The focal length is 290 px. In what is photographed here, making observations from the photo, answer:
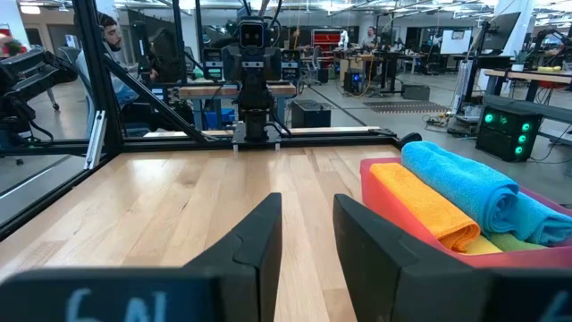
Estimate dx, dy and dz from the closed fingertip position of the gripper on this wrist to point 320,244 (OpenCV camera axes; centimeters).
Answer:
(3.5, 9.2, 28.0)

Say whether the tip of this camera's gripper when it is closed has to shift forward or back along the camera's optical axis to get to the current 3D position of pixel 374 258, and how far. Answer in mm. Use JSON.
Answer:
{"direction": "back", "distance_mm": 40}

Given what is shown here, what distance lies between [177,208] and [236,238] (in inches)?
17.41

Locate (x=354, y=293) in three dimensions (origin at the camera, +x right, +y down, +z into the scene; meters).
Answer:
(0.020, 0.038, 0.084)

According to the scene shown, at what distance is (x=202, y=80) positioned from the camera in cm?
198.8

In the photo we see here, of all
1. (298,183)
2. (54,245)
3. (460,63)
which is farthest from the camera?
(460,63)

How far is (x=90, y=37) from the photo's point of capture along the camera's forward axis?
619 mm

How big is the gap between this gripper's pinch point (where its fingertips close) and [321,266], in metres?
0.27

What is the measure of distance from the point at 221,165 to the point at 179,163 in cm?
10.0

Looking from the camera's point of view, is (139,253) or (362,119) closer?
(139,253)

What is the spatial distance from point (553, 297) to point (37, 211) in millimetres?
608

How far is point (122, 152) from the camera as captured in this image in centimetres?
72.4

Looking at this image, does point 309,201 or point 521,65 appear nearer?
point 309,201

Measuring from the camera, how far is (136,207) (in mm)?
478

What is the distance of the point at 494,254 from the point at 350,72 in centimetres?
459.3

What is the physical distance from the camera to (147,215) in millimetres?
458

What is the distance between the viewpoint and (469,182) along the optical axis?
354 millimetres

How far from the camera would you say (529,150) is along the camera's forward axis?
2.27 m

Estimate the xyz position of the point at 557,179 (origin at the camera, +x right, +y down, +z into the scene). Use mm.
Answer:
(1917, 121, 2035)

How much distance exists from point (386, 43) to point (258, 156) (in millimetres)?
4454

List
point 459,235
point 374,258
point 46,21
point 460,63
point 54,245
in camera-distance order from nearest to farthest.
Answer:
point 374,258 < point 459,235 < point 54,245 < point 460,63 < point 46,21

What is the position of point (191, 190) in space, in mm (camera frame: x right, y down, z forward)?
(-176, 52, 540)

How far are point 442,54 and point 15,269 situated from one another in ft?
17.88

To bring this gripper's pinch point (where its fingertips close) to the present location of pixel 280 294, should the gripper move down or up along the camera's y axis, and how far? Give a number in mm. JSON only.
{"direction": "down", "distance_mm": 123}

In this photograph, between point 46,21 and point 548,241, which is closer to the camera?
point 548,241

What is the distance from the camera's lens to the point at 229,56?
55.0 centimetres

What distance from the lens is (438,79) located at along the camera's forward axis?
186.25 inches
